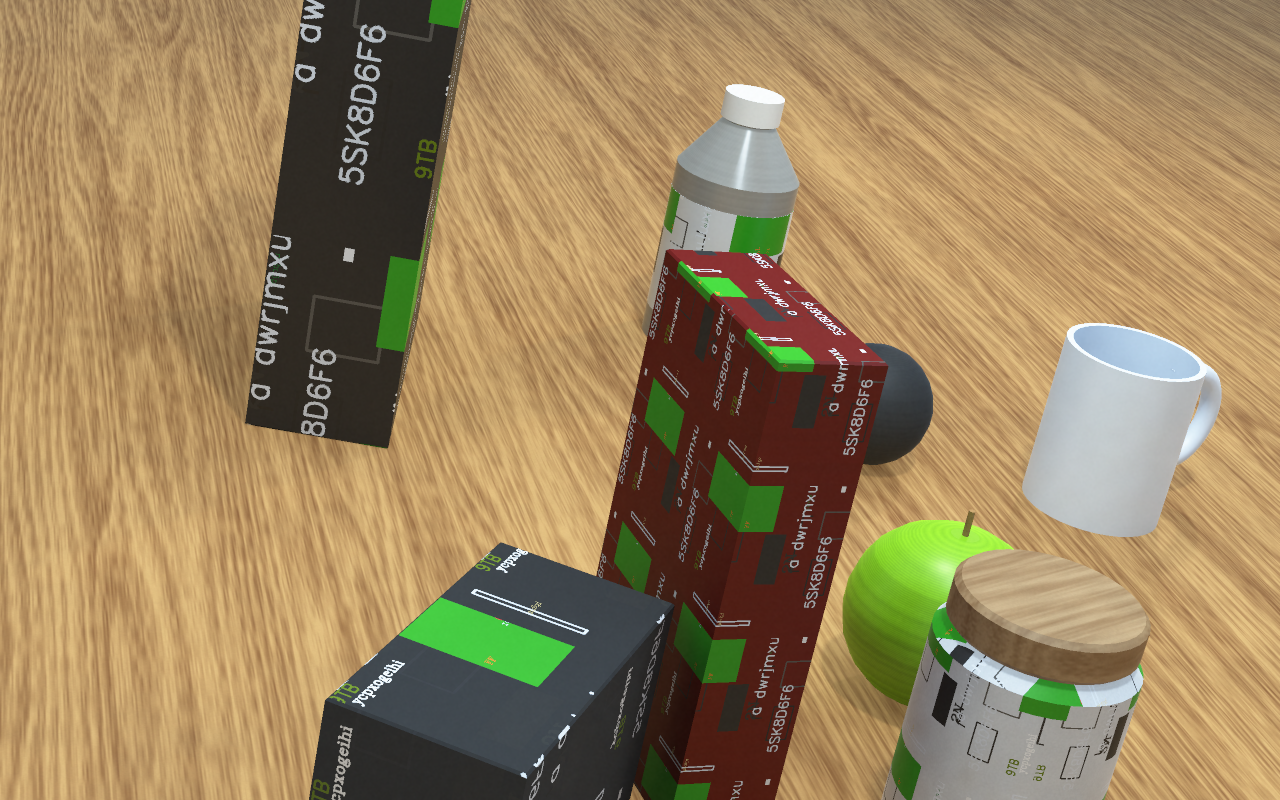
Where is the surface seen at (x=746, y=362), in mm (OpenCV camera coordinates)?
(32, -11, 664)

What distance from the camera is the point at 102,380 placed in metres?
0.942

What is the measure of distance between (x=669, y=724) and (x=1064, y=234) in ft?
2.633

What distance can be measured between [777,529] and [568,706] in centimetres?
9.2

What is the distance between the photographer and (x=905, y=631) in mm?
785

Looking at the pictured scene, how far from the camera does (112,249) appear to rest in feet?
3.550

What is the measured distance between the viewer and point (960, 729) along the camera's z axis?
0.698 m

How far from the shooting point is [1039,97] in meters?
1.781

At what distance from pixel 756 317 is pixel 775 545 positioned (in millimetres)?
71

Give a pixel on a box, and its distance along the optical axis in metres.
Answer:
[736,510], 0.669 metres

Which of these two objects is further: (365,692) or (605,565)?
(605,565)

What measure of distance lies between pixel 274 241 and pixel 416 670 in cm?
31.7

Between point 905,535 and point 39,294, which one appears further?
point 39,294

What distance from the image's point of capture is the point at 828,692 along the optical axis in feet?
2.684

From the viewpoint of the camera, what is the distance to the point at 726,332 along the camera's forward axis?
0.677 m

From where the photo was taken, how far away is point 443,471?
926 millimetres

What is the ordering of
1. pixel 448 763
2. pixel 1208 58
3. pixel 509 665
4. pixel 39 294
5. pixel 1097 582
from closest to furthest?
pixel 448 763 → pixel 509 665 → pixel 1097 582 → pixel 39 294 → pixel 1208 58

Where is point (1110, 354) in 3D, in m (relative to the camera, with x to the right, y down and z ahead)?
(0.223, -0.022, 1.033)
